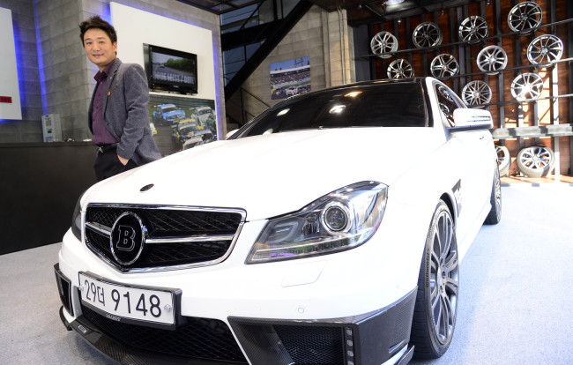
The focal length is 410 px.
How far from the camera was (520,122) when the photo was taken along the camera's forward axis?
6988 millimetres

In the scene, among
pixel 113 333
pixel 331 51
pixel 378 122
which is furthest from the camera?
pixel 331 51

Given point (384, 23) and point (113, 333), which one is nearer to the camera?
point (113, 333)

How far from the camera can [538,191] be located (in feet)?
16.8

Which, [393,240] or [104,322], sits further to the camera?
[104,322]

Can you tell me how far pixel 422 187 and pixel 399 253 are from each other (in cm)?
29

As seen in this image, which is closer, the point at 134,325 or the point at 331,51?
the point at 134,325

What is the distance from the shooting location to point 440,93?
2082mm

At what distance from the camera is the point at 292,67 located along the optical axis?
8.55 meters

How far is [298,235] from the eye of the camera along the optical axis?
3.10 feet

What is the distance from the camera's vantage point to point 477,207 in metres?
2.13

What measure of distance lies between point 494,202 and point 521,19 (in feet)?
16.9

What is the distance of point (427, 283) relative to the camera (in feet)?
3.67

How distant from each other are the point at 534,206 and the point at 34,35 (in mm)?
6503

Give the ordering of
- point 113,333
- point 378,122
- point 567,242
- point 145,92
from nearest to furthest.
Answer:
1. point 113,333
2. point 378,122
3. point 145,92
4. point 567,242

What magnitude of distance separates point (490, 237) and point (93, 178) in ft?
11.3

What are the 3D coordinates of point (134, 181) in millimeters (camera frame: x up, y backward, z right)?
(4, -1316, -493)

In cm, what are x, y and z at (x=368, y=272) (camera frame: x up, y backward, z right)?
(-20, -91, 18)

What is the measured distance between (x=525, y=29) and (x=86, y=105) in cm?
665

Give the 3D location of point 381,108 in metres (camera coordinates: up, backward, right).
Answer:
(0.33, -1.82, 0.43)

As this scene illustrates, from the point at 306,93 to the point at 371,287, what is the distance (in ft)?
5.14

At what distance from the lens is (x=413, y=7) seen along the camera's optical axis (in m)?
7.31

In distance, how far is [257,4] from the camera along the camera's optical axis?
9.88 metres
